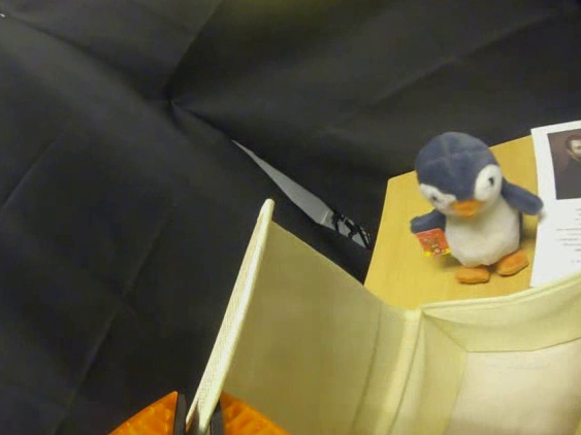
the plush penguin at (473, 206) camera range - 0.34 m
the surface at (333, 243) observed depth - 1.04 m
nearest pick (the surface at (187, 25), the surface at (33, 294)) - the surface at (33, 294)
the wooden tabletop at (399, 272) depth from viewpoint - 0.60 m
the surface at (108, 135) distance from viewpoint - 0.69 m
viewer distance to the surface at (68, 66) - 0.66 m
